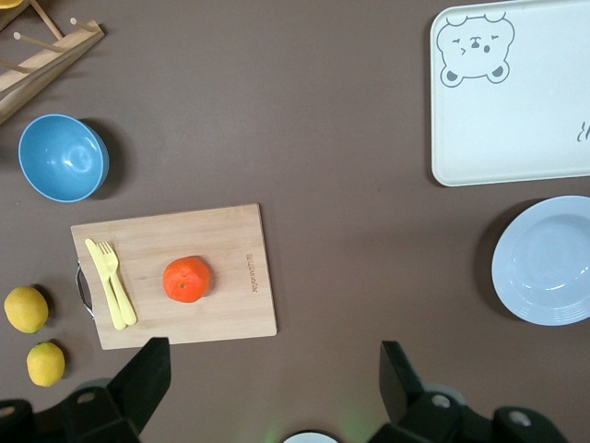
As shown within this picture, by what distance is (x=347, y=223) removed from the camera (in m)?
0.606

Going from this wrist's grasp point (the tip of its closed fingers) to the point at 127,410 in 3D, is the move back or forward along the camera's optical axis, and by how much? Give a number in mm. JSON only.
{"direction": "back", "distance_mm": 49}

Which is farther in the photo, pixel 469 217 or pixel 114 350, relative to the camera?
pixel 114 350

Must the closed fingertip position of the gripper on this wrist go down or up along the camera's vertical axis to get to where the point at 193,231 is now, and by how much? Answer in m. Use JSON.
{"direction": "up", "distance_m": 0.053}

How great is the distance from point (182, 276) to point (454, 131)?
0.489 meters

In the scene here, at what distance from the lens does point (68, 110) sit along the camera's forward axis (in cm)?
58.5

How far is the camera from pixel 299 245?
617 millimetres

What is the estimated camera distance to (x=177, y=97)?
0.573m

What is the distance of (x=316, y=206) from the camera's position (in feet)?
1.976

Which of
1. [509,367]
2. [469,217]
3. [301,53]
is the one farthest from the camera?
[509,367]

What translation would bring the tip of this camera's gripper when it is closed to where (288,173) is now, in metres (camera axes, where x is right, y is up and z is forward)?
(-0.006, 0.149, 0.428)

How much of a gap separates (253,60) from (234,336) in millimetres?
468

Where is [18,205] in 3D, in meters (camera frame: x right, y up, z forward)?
(-0.490, 0.035, 0.622)

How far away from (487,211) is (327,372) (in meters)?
0.401

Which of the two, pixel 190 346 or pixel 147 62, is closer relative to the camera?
pixel 147 62

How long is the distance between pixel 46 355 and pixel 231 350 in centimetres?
33.7

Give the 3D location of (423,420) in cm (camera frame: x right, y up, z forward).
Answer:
(3.4, -5.3, 9.6)

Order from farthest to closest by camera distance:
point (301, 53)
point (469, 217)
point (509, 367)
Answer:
point (509, 367) → point (469, 217) → point (301, 53)

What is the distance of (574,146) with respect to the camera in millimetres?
564

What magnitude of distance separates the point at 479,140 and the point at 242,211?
15.72 inches

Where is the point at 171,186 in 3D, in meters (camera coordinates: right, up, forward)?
(-0.215, 0.065, 0.604)

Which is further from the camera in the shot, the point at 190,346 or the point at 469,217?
the point at 190,346

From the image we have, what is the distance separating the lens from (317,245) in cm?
61.6

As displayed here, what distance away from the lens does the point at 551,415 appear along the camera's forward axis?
2.184 ft

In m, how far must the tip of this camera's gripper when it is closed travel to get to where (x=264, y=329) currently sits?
0.492

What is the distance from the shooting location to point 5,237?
0.635 m

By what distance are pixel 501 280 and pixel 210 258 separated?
488 mm
